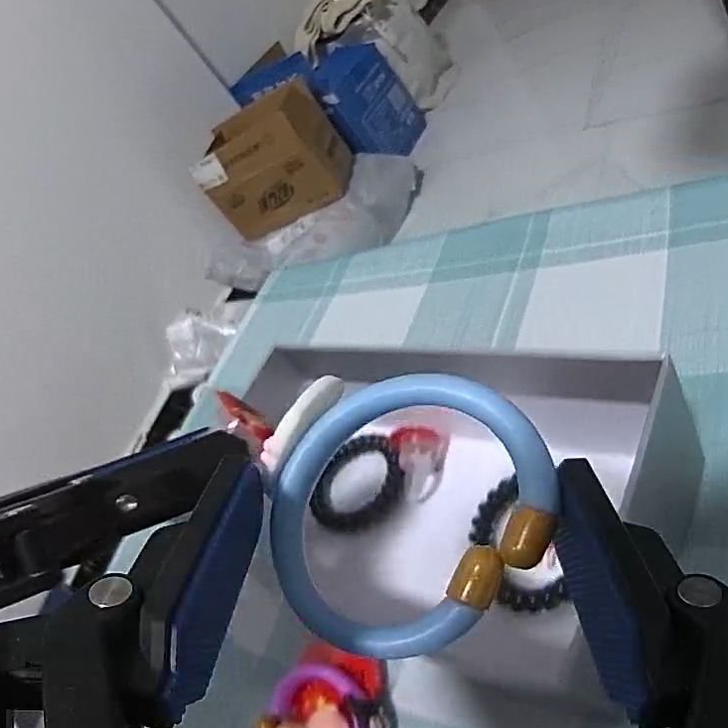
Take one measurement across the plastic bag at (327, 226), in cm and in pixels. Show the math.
Real span ≈ 46.5 cm
Endpoints: (231, 285), (417, 172)
Span in the image = √((417 - 231)² + (285 - 172)²) = 218 px
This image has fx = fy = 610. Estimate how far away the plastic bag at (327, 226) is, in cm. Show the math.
Distance from the camera = focal length × real span / span in the image = 610 × 46.5 / 218 = 130.1 cm
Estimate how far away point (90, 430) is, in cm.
103.5
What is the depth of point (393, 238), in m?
1.25
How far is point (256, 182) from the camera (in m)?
1.19
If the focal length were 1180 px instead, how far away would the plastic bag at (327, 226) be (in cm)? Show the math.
Distance from the camera = focal length × real span / span in the image = 1180 × 46.5 / 218 = 251.7 cm
